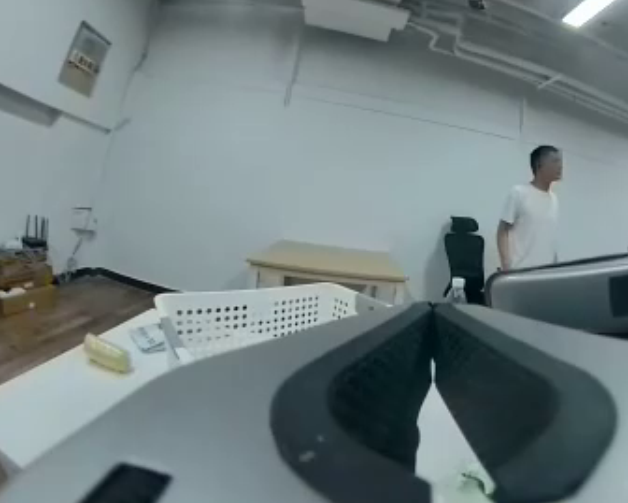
<question>Taking depth into account, what's the distance between pixel (387, 42) and pixel (584, 105)? Tell me briefly.</question>
<answer>It comes to 273 centimeters.</answer>
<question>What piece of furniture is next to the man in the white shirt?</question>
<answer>A black office chair with a headrest is next to him.</answer>
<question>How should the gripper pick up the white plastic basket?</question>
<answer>Grip it gently by the rim and keep it level while lifting.</answer>
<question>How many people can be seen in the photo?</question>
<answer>One person</answer>
<question>Quick check: how far is pixel (191, 12) from the basket seen at (262, 315)? Tell me briefly.</question>
<answer>I'd say 352 centimeters.</answer>
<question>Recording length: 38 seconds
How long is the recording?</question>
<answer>The recording is 38 seconds long.</answer>
